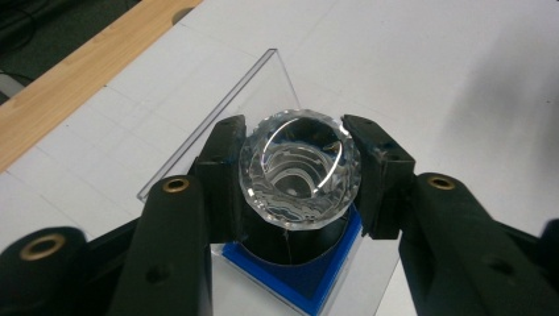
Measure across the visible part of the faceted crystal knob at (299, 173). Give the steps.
True size ≈ 4.0 cm
Edge pixels: (299, 111), (299, 229)
Size in the image = 229 - 111 = 118 px
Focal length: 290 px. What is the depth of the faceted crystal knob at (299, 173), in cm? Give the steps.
Distance = focal length * true size / size in the image = 290 * 4.0 / 118 = 9.8 cm
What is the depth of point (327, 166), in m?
0.10
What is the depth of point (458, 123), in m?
0.28
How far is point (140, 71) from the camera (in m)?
0.32
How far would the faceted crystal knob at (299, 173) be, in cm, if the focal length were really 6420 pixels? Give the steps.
Distance = focal length * true size / size in the image = 6420 * 4.0 / 118 = 217.6 cm
